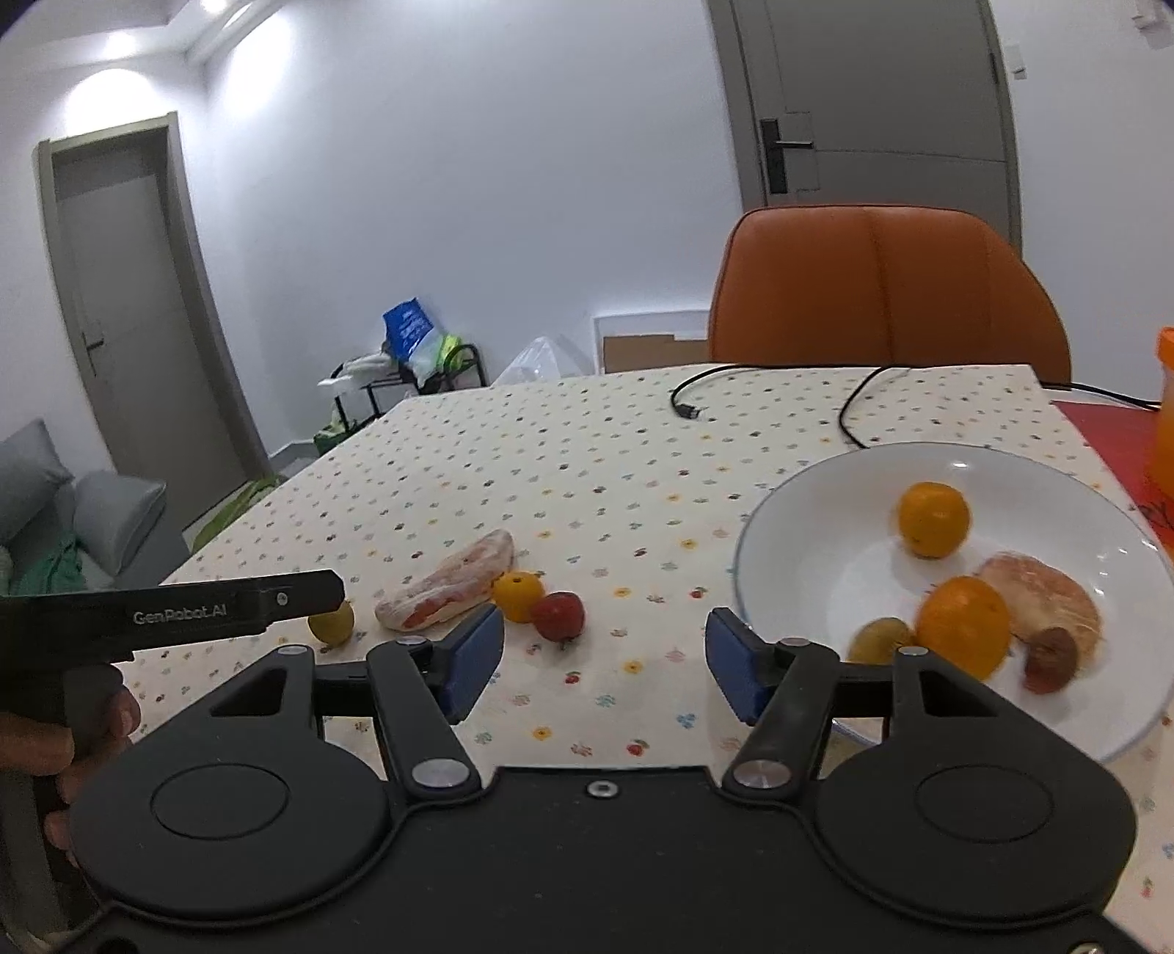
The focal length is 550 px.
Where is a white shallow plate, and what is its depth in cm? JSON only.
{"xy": [821, 564], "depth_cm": 24.0}
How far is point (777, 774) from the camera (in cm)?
5.6
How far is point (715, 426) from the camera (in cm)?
41.7
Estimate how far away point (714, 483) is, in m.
0.34
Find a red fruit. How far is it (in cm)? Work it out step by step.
Location: (560, 617)
Edge pixels: (531, 617), (584, 617)
Size in the image = 584 - 531 = 53 px
Physical size ≈ 2.4 cm
Depth = focal length · physical size / size in the image = 550 · 2.4 / 53 = 24.9 cm
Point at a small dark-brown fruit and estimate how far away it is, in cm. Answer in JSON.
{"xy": [1054, 657], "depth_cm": 14.5}
